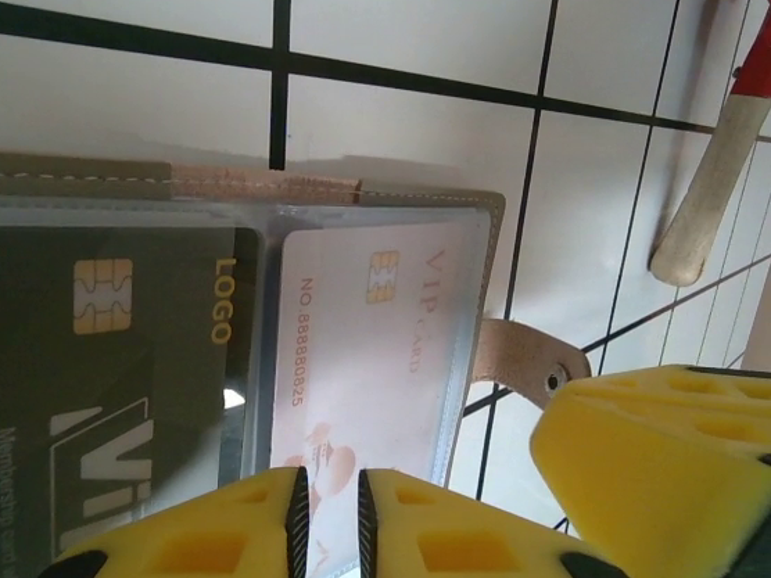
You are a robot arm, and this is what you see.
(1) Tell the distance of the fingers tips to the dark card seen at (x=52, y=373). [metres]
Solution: 0.049m away.
